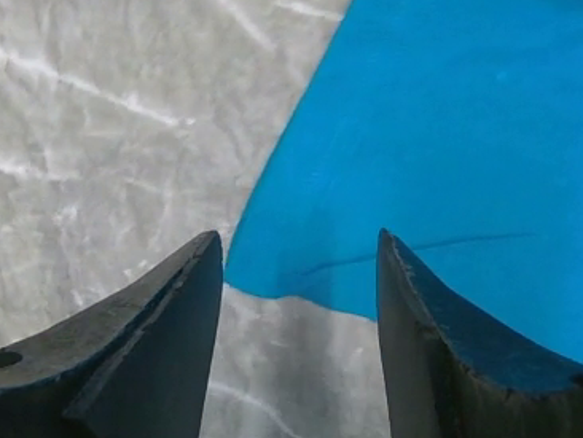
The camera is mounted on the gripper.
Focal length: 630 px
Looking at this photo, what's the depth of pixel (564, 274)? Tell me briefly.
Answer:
In camera coordinates, pixel (564, 274) has a depth of 0.223 m.
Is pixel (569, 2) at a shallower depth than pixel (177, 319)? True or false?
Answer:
false
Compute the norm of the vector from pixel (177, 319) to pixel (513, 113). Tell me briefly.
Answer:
Straight-line distance, pixel (177, 319) to pixel (513, 113): 0.143 m.
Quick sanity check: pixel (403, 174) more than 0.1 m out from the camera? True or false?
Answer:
true
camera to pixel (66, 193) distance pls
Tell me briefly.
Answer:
In this image, the depth of pixel (66, 193) is roughly 0.215 m.
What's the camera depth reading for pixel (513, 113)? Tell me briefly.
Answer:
From the viewpoint of this photo, pixel (513, 113) is 0.203 m away.
